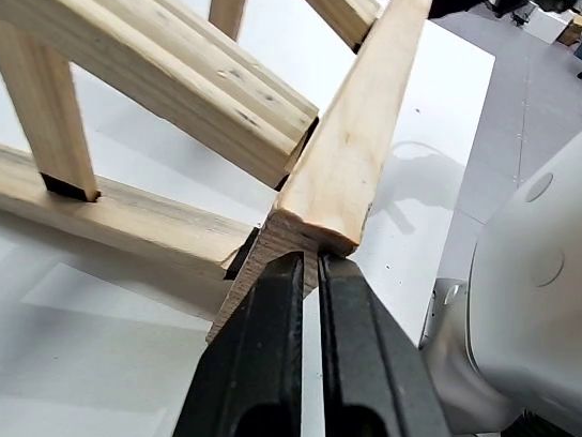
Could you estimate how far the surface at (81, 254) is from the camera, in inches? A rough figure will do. 8 in
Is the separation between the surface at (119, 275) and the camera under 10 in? yes
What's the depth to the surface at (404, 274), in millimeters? 271 mm
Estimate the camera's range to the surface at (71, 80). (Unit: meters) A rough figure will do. 0.14 m
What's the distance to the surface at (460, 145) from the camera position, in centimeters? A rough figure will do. 42 cm
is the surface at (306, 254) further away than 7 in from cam no
